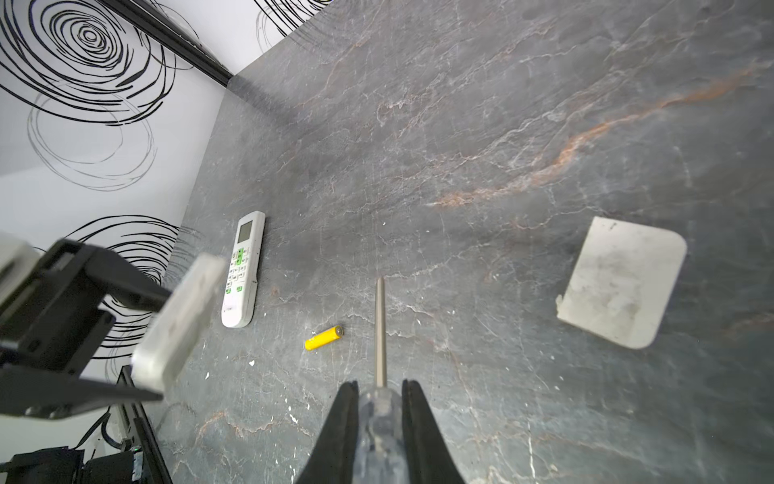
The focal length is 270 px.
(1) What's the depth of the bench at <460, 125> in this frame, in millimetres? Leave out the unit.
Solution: 223
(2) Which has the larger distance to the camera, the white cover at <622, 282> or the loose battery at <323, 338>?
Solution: loose battery
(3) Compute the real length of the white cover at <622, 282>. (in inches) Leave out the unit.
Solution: 2.1
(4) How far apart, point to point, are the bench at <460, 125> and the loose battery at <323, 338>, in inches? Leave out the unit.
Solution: 8.3
